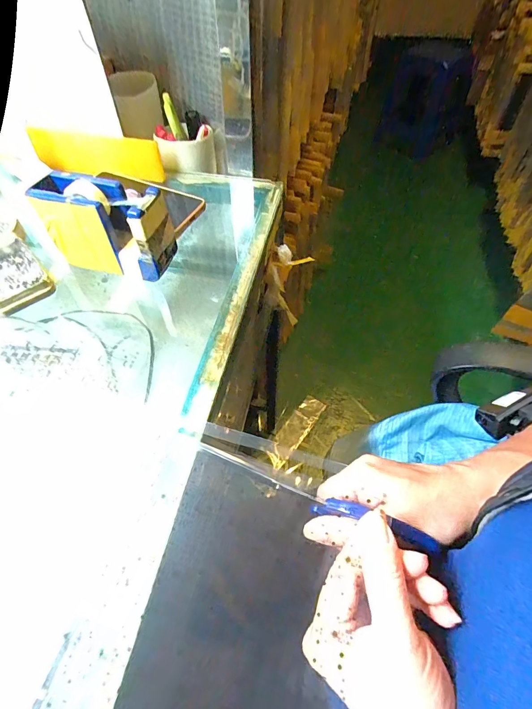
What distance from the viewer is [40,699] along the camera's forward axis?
0.186m

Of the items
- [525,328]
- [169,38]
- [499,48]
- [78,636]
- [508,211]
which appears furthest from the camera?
[499,48]

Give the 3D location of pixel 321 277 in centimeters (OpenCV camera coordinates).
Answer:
(20.7, -28.6, 132.3)

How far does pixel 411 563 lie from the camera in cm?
19.7

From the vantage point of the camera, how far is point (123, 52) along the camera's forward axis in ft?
1.702

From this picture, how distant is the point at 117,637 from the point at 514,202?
166.2cm

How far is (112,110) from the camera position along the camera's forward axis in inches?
17.40

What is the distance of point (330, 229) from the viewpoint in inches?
57.13

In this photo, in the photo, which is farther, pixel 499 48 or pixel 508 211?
pixel 499 48

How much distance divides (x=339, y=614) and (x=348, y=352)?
106.7cm

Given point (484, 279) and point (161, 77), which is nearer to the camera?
point (161, 77)

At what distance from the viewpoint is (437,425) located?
51.4 centimetres

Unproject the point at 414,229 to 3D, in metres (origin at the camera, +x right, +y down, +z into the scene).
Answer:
(0.615, -0.516, 1.473)

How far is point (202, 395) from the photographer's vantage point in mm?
297

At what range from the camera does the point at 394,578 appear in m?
0.189

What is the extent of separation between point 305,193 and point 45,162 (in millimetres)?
726

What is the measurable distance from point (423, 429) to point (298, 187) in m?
0.783

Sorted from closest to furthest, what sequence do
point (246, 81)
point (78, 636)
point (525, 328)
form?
1. point (78, 636)
2. point (246, 81)
3. point (525, 328)

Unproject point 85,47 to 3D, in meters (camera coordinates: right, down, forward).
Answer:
(-0.197, -0.336, 0.390)

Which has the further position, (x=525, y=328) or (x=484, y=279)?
(x=484, y=279)

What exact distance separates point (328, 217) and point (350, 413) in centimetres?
74.8

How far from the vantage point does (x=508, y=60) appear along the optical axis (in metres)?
1.657

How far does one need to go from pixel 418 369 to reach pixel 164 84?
1037mm
